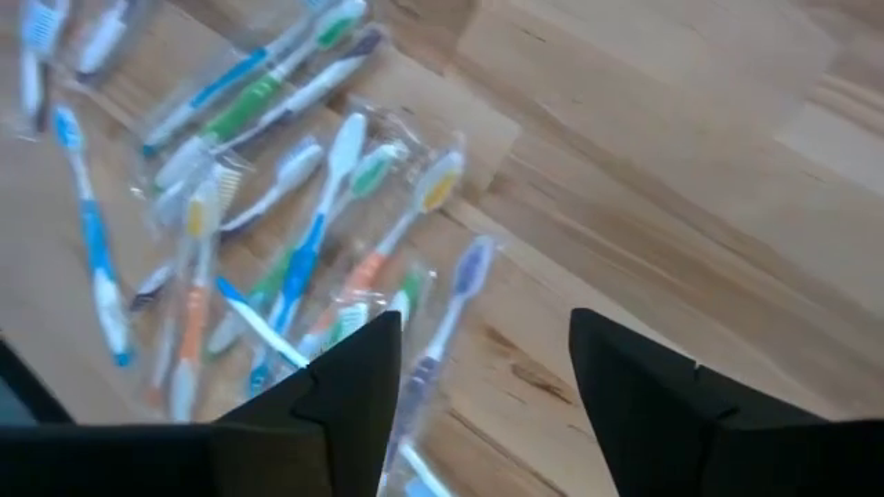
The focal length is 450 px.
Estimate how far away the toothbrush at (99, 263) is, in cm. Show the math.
True span ≈ 18.9 cm
Opposite edges: (62, 107), (124, 366)
Apparent span = √((124 − 62)² + (366 − 107)²) = 266 px
Distance = focal length × true span / apparent span = 450 × 18.9 / 266 = 32.0 cm
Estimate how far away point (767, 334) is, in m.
0.176
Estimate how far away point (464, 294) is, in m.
0.219
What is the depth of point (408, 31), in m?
0.220
